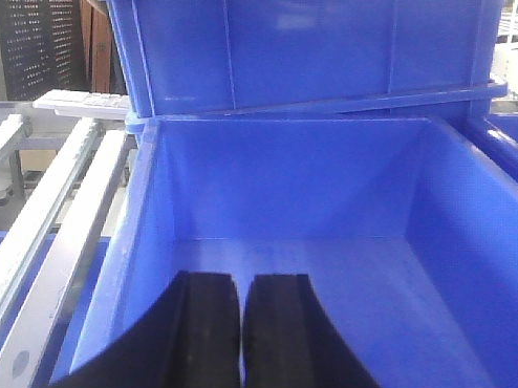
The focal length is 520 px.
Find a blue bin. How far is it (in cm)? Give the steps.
Position in the image: (234, 34)
Edge pixels: (117, 39), (496, 27)
Span in pixels = sqrt((496 - 117)**2 + (39 - 27)**2) = 379 px
True span ~ 42.9 cm
Depth = focal length * true span / span in pixels = 520 * 42.9 / 379 = 58.9 cm
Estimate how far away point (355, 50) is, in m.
0.60
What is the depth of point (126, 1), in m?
0.55
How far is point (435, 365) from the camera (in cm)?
50.0
